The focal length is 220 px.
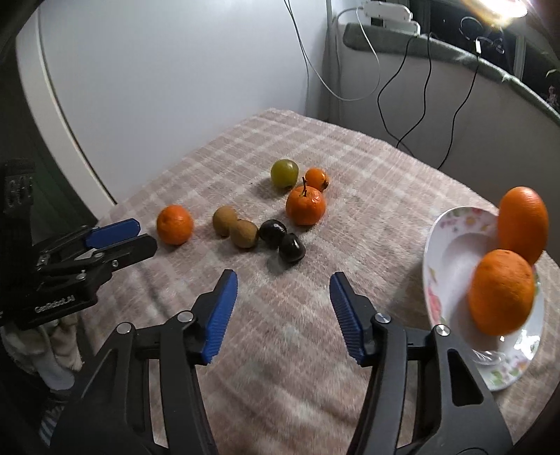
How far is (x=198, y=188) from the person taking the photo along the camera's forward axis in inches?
10.19

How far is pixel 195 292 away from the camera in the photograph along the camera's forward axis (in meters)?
0.169

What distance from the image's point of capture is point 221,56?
11.25 inches

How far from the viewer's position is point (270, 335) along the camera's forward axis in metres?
0.143

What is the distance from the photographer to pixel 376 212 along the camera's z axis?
0.211m

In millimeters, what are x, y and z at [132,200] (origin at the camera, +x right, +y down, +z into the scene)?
(-220, -31, 262)

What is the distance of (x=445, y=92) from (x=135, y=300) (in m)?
0.653

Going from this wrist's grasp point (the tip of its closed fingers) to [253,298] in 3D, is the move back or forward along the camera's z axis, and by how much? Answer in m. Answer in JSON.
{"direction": "forward", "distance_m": 0.034}

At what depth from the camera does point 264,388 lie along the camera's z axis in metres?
0.116

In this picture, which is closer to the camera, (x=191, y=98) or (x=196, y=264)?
(x=196, y=264)

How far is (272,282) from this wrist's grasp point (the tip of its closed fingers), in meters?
0.046

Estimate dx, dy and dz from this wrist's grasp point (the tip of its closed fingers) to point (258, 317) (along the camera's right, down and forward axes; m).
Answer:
(-0.019, 0.037, 0.023)

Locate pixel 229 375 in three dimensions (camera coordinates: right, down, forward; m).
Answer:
(-0.038, 0.111, 0.123)

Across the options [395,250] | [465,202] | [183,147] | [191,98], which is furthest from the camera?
[183,147]

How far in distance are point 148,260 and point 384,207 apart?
257 millimetres

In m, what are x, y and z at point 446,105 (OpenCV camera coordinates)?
(0.385, -0.269, 0.337)

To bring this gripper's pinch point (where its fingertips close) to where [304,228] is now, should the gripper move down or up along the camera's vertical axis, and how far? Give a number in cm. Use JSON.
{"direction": "up", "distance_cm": 3.0}

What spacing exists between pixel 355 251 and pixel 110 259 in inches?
7.83

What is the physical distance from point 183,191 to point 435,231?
0.937 feet

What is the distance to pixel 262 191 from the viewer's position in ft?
0.805

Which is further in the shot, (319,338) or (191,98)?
(191,98)

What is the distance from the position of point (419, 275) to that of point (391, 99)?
475mm

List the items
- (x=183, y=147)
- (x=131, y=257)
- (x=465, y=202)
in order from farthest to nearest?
(x=183, y=147), (x=465, y=202), (x=131, y=257)

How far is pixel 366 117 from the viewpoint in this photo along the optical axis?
1.716ft

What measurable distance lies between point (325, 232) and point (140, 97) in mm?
318

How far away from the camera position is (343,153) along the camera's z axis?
0.280 metres

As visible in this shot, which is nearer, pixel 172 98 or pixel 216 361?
pixel 216 361
